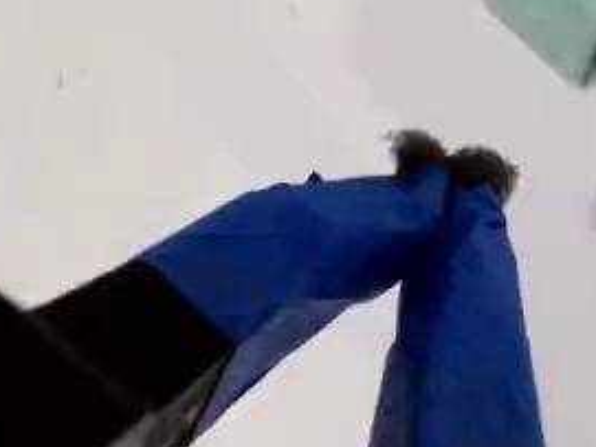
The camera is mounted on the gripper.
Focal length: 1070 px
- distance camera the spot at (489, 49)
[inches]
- It's roughly 10 in from the lens.
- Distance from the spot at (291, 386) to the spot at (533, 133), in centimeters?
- Close to 12 cm.
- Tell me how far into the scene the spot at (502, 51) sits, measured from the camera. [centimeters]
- 25 cm.
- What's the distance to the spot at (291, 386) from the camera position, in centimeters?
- It's roughly 32 cm from the lens.
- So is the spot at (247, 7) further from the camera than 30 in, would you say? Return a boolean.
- false
